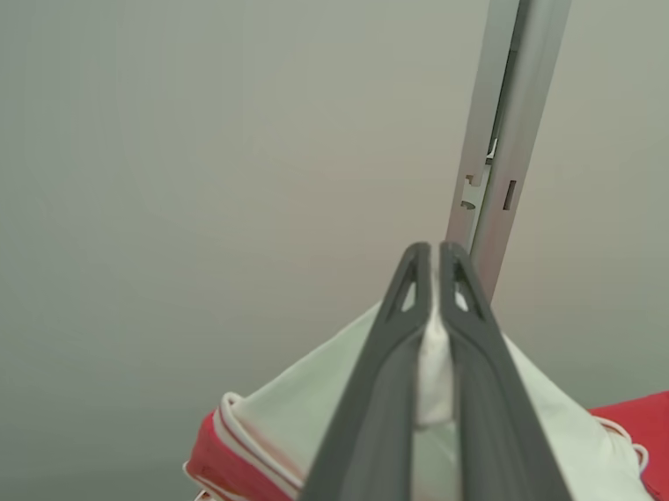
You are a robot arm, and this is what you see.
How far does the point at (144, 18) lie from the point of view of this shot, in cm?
approximately 34.0 cm

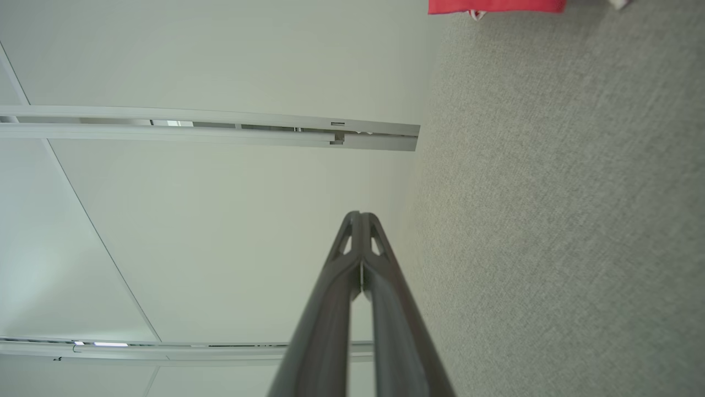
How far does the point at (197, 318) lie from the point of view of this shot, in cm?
approximately 70.0 cm

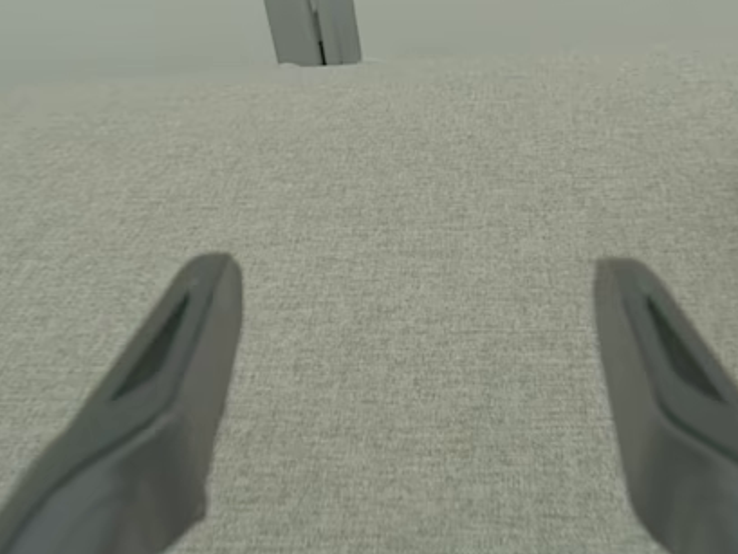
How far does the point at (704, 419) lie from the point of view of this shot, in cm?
approximately 8.1 cm

